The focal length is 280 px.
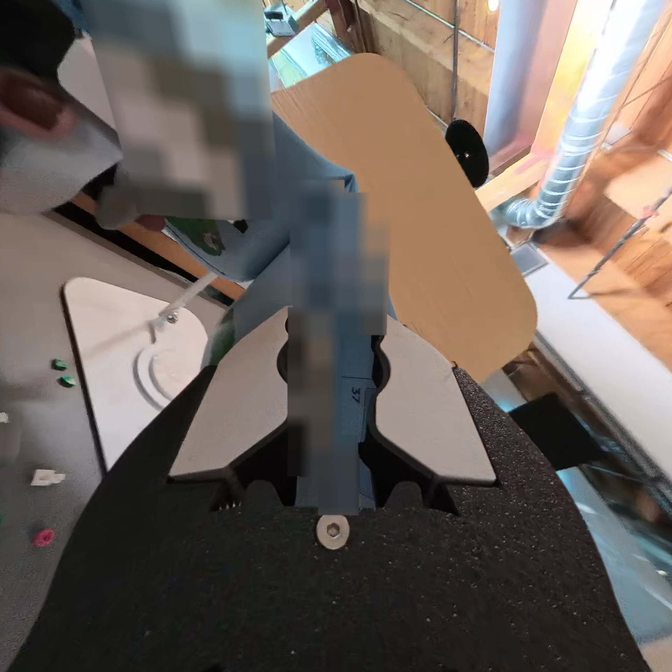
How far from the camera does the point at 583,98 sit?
167.2 cm

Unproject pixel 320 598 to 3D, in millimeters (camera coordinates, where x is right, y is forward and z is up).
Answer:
(-2, 42, -39)

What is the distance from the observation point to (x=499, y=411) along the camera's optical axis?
77mm

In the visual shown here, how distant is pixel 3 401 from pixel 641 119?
371.7cm

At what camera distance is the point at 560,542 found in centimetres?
5.2

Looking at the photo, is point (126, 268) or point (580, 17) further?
point (580, 17)

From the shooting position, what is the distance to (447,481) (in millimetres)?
61

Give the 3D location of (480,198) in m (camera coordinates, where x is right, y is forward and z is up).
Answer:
(1.332, 2.608, 1.268)

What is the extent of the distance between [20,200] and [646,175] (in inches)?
136.83

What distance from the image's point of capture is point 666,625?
242.6cm

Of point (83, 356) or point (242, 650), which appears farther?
point (83, 356)

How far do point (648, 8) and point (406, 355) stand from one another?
2337 millimetres

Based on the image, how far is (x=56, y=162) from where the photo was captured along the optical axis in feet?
0.287

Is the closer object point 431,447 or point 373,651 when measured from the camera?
point 373,651

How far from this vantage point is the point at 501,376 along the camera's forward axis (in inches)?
136.01

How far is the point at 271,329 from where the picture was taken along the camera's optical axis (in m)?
0.110

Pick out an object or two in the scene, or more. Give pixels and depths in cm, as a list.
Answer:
- grey tabletop [33,291]: 23.0 cm

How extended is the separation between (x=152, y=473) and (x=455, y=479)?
66 millimetres
